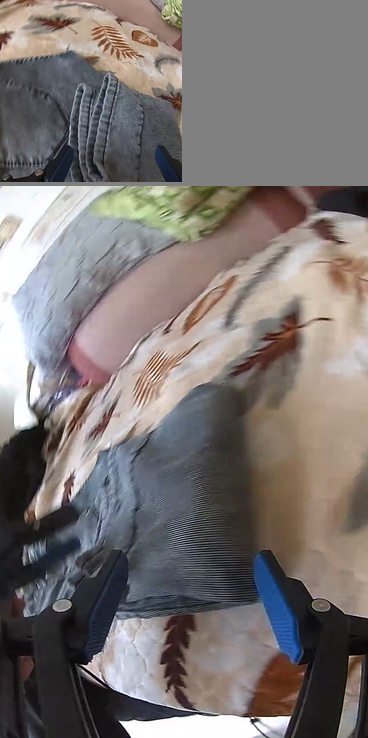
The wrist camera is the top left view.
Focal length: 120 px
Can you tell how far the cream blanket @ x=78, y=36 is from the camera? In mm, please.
276 mm
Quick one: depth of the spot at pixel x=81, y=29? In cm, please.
29.9 cm
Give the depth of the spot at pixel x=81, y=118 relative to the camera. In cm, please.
15.7 cm
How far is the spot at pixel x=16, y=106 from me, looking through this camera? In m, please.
0.135 m
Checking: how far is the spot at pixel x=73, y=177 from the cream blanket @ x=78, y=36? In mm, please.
277 mm
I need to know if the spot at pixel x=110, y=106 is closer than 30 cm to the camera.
yes
